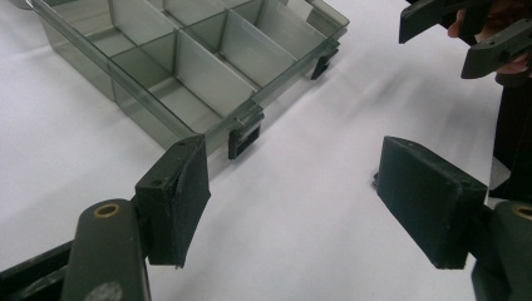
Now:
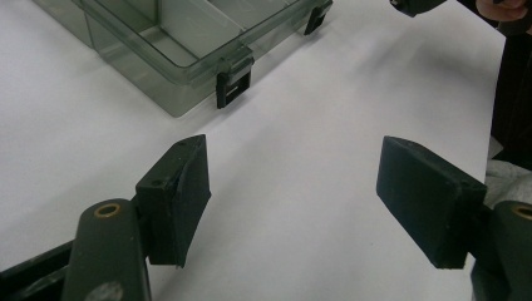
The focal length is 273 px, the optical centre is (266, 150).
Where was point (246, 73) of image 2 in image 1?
[256, 127]
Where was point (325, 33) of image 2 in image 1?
[330, 76]
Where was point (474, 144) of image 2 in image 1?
hidden
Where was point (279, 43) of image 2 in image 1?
[286, 89]
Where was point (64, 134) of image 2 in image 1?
[87, 188]
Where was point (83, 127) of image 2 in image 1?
[104, 180]
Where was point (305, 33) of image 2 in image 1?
[312, 78]
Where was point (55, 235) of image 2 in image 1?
hidden
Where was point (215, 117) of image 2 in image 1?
[226, 167]
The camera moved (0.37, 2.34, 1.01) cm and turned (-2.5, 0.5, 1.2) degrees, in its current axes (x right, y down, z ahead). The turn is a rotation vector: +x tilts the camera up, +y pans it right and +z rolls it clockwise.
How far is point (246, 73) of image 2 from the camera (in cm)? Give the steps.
Same point in image 1: (256, 127)
Lens distortion: small
With the camera's turn undone = (256, 127) rotated by (2.5, -0.5, -1.2) degrees = (253, 115)
Parallax in y = 115 - 73 = 42 px
Pixels from centre = 115 - 150 = -35 px
Depth = (focal length * move down - pixels from centre * move ahead) / parallax = (273 * 2.34 - (-35) * 1.01) / 42 = (638.82 - (-35.35)) / 42 = 674.17 / 42 = 16.1 cm
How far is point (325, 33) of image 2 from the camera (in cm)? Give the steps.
Same point in image 1: (330, 76)
Lens distortion: small
With the camera's turn undone = (330, 76) rotated by (2.5, -0.5, -1.2) degrees = (327, 62)
Parallax in y = 62 - 33 = 29 px
Pixels from centre = 62 - 150 = -88 px
Depth = (focal length * move down - pixels from centre * move ahead) / parallax = (273 * 2.34 - (-88) * 1.01) / 29 = (638.82 - (-88.88)) / 29 = 727.7 / 29 = 25.1 cm
